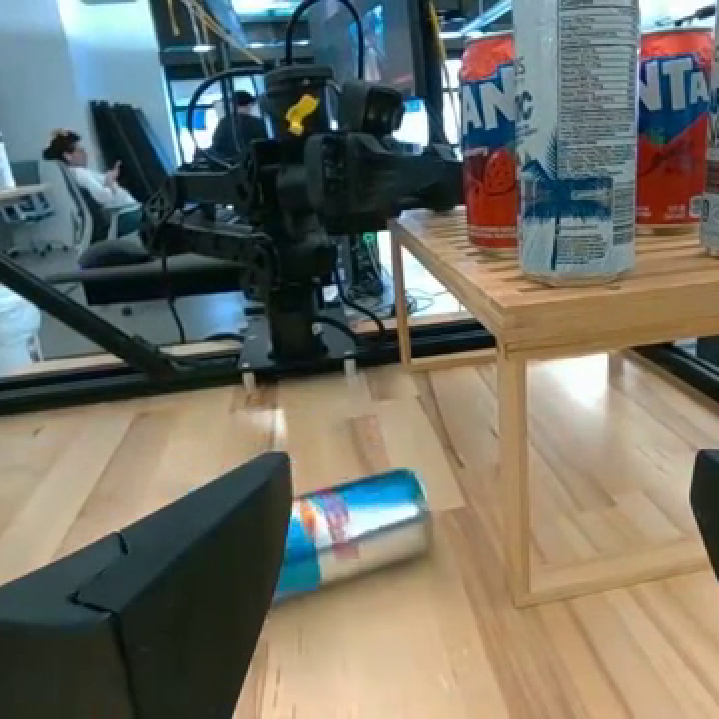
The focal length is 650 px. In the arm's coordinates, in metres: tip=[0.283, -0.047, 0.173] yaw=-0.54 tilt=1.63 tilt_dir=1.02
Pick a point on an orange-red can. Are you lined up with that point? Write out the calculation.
Orange-red can: at (676, 50)
Going straight down, the gripper lands: below the image
Error right in the image: about 0.138 m
Error up in the image: about 0.320 m
Image right, in the arm's axes = (cos(yaw), sin(yaw)) = (cos(-0.54), sin(-0.54)) = (0.858, -0.514)
Image up, in the arm's axes = (-sin(yaw), cos(yaw)) = (0.514, 0.858)
Move = error right * image right + error up * image up = 0.138 * (0.858, -0.514) + 0.320 * (0.514, 0.858) = (0.283, 0.204) m
Target = tip + move = (0.283, -0.047) + (0.283, 0.204) = (0.566, 0.157) m
Distance to move = sqrt(0.283^2 + 0.204^2) = 0.349 m
Lined up (within 0.02 m)? 0.349 >= 0.02, so no
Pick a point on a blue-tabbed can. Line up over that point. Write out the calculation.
Blue-tabbed can: at (356, 522)
Going straight down, the gripper lands: below the image
Error right in the image: about -0.062 m
Error up in the image: about 0.220 m
Image right, in the arm's axes = (cos(yaw), sin(yaw)) = (cos(-0.54), sin(-0.54)) = (0.858, -0.514)
Image up, in the arm's axes = (-sin(yaw), cos(yaw)) = (0.514, 0.858)
Move = error right * image right + error up * image up = -0.062 * (0.858, -0.514) + 0.220 * (0.514, 0.858) = (0.060, 0.221) m
Target = tip + move = (0.283, -0.047) + (0.060, 0.221) = (0.343, 0.174) m
Distance to move = sqrt(0.060^2 + 0.221^2) = 0.229 m
Already lined up (within 0.02 m)? 0.229 >= 0.02, so no
